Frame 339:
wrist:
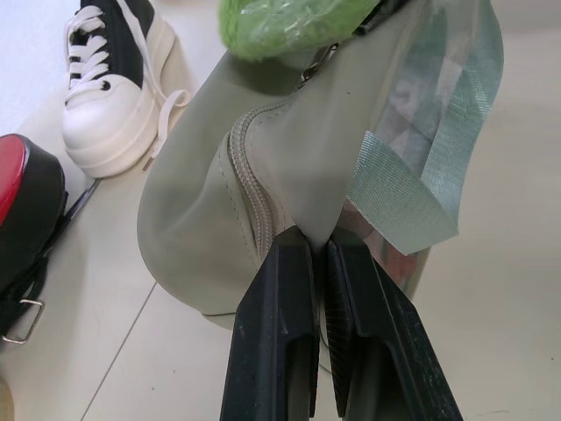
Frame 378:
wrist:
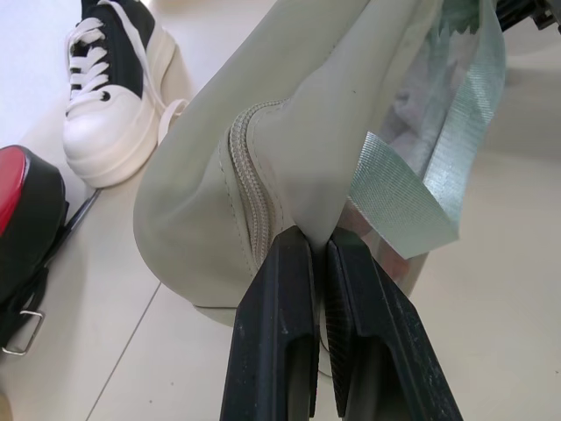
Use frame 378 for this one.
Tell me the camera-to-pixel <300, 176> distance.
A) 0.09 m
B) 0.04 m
A
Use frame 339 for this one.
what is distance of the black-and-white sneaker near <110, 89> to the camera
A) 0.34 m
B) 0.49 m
A
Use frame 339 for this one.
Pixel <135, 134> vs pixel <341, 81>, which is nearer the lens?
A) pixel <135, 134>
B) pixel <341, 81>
B
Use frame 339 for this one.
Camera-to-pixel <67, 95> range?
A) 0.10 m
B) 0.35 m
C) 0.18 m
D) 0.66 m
B
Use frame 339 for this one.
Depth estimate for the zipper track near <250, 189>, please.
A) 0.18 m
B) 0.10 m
B
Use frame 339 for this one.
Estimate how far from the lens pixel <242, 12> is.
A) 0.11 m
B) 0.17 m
A
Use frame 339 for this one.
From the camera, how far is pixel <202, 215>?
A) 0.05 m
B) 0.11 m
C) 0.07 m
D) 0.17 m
B
